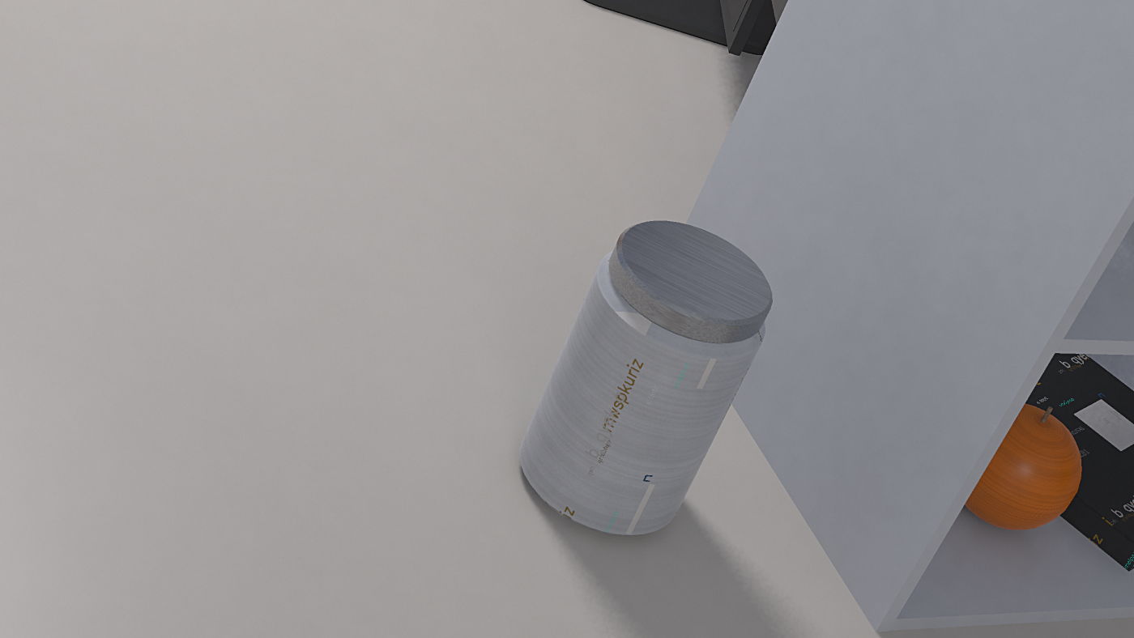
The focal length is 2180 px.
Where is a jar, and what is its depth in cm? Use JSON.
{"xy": [645, 377], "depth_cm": 105.8}
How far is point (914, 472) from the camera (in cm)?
110.9
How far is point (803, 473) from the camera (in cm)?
119.2
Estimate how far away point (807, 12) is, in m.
1.20
